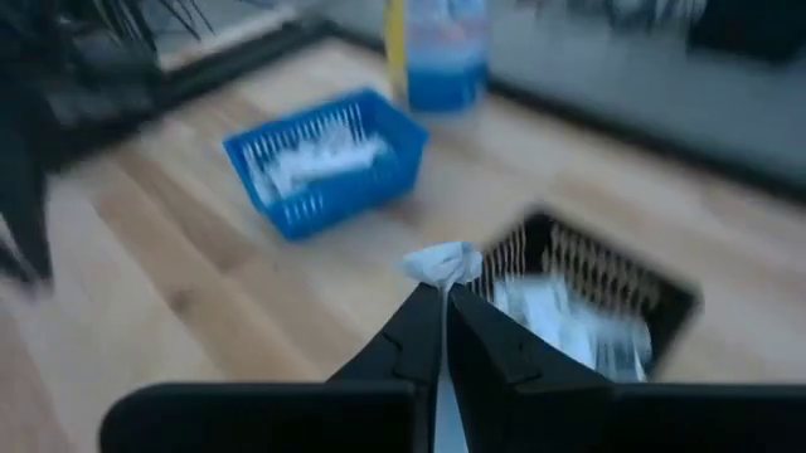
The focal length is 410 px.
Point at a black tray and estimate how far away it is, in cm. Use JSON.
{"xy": [592, 296], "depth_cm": 26.0}
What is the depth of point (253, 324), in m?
0.294
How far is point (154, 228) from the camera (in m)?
0.368
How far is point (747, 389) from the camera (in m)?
0.035
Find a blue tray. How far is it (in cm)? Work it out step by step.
Position in the image: (326, 164)
Endpoints: (248, 195), (414, 122)
Size in the image = sqrt((414 - 248)**2 + (195 - 122)**2) = 181 px
Actual size ~ 15.3 cm
Depth = focal length * actual size / size in the image = 410 * 15.3 / 181 = 34.7 cm
